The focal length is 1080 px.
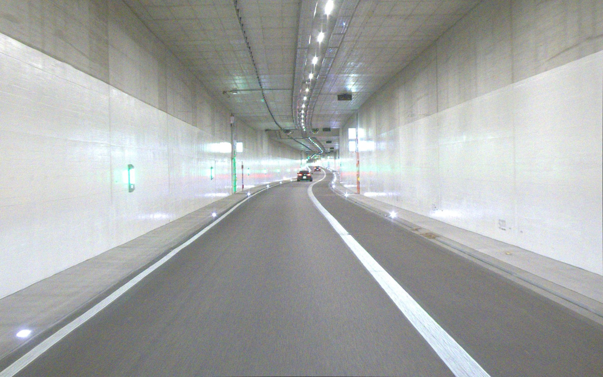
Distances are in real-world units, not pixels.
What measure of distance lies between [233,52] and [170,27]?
6.28 metres

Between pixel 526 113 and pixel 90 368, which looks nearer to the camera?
pixel 90 368

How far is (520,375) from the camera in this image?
7870 mm

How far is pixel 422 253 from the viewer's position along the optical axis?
18952 millimetres

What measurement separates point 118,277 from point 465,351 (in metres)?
6.68

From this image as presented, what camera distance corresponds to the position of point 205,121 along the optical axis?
39.3 metres

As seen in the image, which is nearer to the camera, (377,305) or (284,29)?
(377,305)

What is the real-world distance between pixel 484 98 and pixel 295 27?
5.55 m

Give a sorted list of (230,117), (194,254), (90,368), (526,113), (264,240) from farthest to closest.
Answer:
(230,117) > (264,240) > (526,113) > (194,254) > (90,368)

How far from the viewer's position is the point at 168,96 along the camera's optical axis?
28.3 meters

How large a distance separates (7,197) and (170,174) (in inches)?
624

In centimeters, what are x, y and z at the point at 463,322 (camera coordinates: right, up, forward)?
(162, -136, 1065)

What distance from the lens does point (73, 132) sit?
15738 mm

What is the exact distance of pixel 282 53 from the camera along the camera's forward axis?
33036 millimetres

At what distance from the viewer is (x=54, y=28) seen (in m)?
14.7

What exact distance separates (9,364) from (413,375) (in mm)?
3052

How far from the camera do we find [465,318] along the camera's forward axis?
1086cm

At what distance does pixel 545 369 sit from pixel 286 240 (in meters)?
14.3

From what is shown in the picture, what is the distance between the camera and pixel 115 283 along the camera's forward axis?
44.4 ft

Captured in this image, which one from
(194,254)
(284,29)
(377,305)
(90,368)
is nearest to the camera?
(90,368)

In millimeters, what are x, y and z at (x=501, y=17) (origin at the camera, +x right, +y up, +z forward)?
(4120, 3399, 21990)

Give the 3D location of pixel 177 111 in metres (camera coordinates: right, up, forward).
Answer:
(-3.40, 2.03, 29.91)

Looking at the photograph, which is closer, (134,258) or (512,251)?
(134,258)
